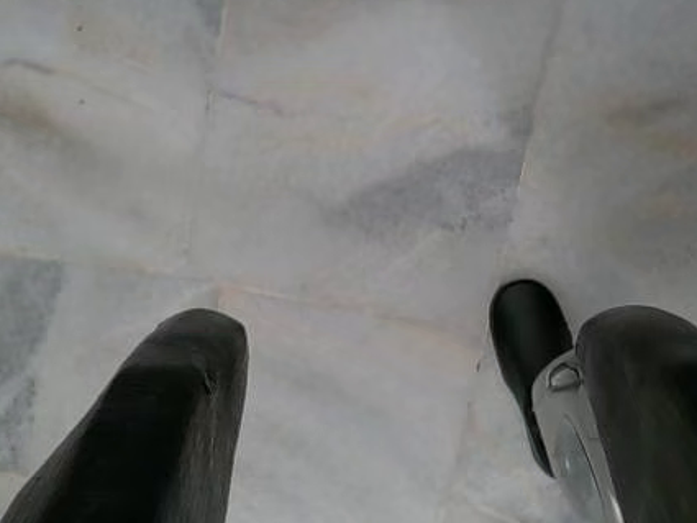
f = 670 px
**Question:** Which one is deeper in the image, the spot at pixel (592, 286) or the spot at pixel (223, 435)?
**Answer:** The spot at pixel (592, 286)

**Question:** Compute the norm of the vector from the spot at pixel (146, 46) to the spot at pixel (441, 169). Say it as you would aloud.
**Answer:** Thirty-two centimetres

**Question:** The spot at pixel (77, 238) and the spot at pixel (592, 286): distance? Say it as you would aloud.
**Answer:** Fifty-two centimetres

